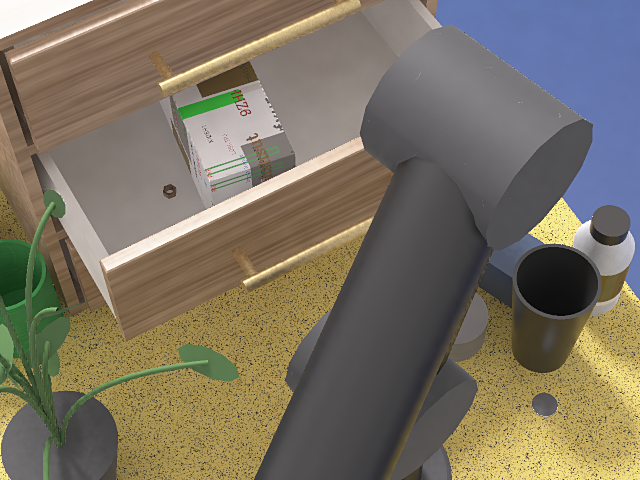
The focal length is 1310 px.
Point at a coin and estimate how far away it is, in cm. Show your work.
Location: (544, 405)
Edges: (531, 405), (557, 405)
Size in the image = 557 - 531 = 26 px
True size ~ 2.1 cm
Distance = focal length * true size / size in the image = 1310 * 2.1 / 26 = 105.8 cm
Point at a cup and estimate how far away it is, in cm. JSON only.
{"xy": [551, 292], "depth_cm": 105.6}
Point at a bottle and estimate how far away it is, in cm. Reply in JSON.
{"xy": [607, 251], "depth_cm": 103.0}
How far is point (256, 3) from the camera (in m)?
0.914
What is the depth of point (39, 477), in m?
0.943
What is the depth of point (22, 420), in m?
0.968
